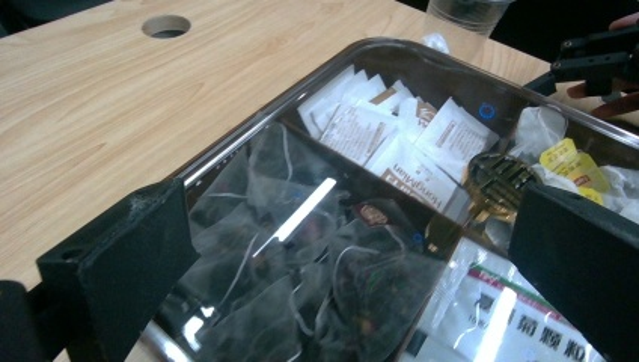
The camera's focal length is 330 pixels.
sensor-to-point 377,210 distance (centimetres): 18.1
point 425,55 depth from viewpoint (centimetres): 24.9
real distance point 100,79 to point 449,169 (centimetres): 30.3
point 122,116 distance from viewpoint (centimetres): 26.3
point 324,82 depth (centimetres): 23.1
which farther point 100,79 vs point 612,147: point 100,79
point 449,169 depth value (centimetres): 22.0
